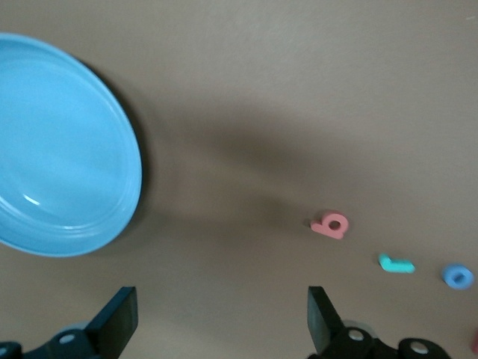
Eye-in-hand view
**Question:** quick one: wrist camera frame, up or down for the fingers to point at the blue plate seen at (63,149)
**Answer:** up

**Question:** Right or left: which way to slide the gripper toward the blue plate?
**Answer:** left

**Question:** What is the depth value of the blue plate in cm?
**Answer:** 27.0

